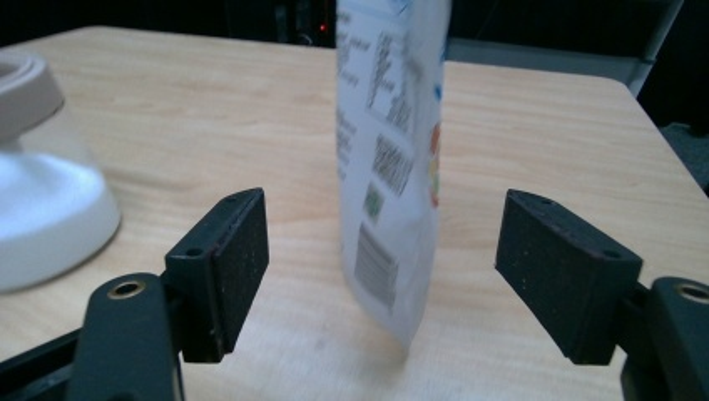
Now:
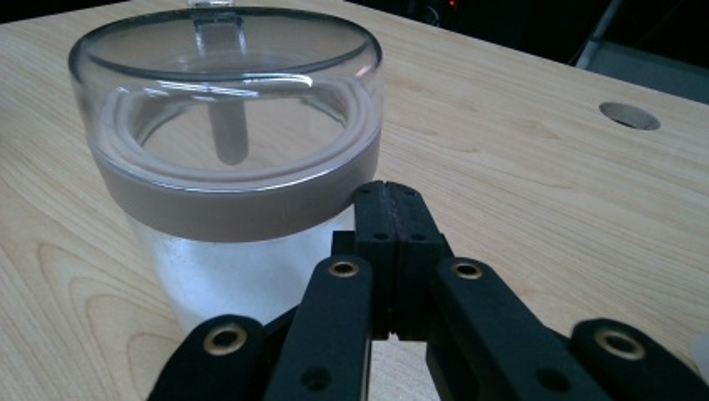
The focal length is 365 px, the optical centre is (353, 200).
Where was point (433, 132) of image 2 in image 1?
[226, 117]
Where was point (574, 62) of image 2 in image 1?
hidden
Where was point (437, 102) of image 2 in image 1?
[236, 96]
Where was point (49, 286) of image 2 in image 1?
out of view
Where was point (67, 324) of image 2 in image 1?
out of view
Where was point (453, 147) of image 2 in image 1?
[239, 124]
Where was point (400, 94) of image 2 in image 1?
[205, 95]
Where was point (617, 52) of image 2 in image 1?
[464, 45]
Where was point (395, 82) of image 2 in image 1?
[203, 88]
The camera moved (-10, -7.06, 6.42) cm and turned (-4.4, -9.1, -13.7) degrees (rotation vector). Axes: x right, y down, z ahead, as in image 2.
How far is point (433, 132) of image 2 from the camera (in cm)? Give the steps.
In image 1: (226, 117)
Lens distortion: small
With the camera's turn undone = (226, 117) rotated by (4.4, 9.1, 13.7) degrees = (311, 70)
Parallax in x = 311 − 433 = -122 px
Pixels from centre = 311 − 353 = -42 px
Depth = (focal length × move right − pixels from centre × move ahead) / parallax = (365 × (-10) − (-42) × 6.42) / (-122) = (-3650 − (-269.64)) / (-122) = -3380.36 / (-122) = 27.7 cm
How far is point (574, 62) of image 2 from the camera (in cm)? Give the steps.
In image 1: hidden, so can't triangulate
Depth by eye ≈ 137.2 cm
